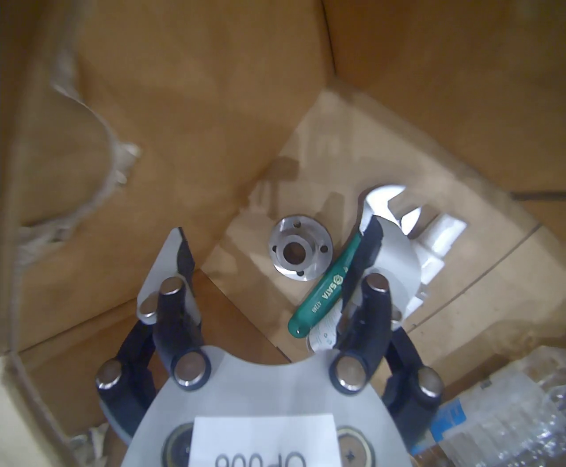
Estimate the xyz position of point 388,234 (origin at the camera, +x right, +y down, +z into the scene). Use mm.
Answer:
(52, 4, 94)

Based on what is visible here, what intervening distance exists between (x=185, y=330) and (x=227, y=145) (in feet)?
0.317

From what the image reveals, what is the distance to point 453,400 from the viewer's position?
137 millimetres

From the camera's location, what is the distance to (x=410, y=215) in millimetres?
140

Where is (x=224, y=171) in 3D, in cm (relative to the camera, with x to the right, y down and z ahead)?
(-3.2, -3.5, 13.8)

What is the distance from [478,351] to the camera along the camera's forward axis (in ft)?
0.456

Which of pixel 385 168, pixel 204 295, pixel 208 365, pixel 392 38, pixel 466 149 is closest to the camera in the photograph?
pixel 208 365

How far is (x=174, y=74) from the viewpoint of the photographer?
0.243 feet

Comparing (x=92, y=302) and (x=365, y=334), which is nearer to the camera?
(x=365, y=334)

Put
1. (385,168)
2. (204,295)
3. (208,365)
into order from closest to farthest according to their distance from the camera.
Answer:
(208,365)
(385,168)
(204,295)

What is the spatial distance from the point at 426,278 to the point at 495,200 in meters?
0.068

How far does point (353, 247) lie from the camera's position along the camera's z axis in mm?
160

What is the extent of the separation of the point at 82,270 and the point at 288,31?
0.510 feet

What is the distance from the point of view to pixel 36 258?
0.080 m

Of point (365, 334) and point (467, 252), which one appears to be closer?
point (365, 334)

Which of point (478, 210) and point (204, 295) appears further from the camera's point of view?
point (204, 295)

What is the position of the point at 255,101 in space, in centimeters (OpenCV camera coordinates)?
(-0.9, -6.7, 11.3)

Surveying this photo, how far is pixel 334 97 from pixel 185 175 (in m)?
0.121

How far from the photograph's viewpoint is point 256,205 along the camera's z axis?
0.190 metres

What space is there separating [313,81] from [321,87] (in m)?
0.017

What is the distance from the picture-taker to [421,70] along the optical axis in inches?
3.57

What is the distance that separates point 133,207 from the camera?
0.103 metres

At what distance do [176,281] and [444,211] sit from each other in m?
0.169
